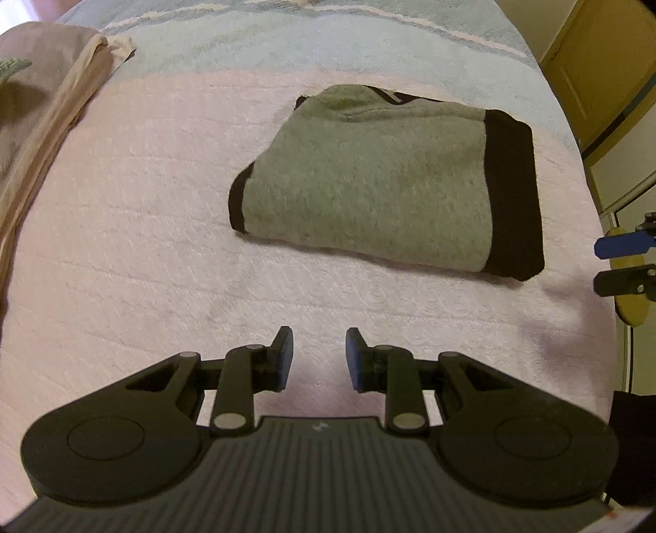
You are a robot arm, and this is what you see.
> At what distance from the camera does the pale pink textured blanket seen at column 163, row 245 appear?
Looks like 28.4 centimeters.
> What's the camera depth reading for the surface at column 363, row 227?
The camera is 26.7 centimeters from the surface at column 363, row 227.
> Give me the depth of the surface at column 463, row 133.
Looks like 28.6 centimeters.
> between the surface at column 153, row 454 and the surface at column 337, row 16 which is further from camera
The surface at column 337, row 16 is further away.
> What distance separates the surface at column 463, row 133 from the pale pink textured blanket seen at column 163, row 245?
Straight line: 34.1 centimeters.
